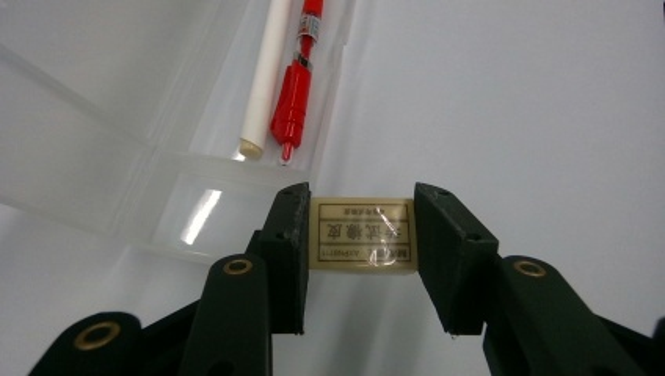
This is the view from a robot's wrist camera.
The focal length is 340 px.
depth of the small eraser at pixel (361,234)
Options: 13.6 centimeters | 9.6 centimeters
9.6 centimeters
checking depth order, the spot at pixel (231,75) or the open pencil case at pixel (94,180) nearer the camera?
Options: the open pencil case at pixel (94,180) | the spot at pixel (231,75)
the open pencil case at pixel (94,180)
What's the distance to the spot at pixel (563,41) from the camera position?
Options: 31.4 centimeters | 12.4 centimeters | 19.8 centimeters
19.8 centimeters
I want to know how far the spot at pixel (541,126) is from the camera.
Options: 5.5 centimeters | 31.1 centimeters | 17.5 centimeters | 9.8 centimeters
17.5 centimeters
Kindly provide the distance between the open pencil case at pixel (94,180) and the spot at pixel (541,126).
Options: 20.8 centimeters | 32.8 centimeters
20.8 centimeters
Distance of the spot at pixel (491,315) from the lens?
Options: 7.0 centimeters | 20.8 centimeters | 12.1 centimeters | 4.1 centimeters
7.0 centimeters
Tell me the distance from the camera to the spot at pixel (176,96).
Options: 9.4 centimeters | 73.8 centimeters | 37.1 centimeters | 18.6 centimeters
18.6 centimeters
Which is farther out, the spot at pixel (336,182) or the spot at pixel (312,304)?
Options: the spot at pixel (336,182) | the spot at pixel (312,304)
the spot at pixel (336,182)
